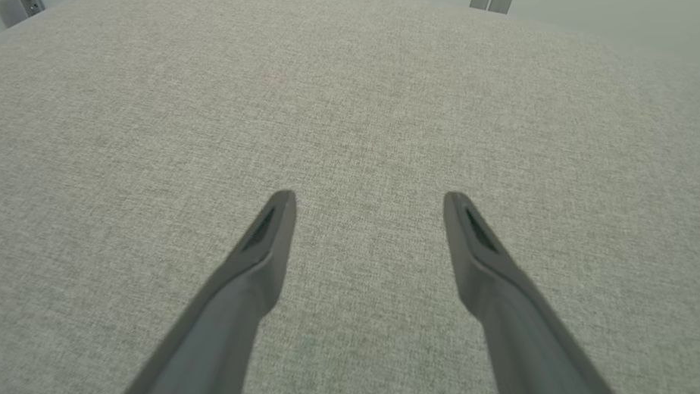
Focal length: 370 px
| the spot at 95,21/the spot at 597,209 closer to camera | The spot at 597,209. |
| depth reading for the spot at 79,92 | 232 mm. |
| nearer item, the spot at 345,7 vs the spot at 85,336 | The spot at 85,336. |
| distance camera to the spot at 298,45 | 281 mm. |
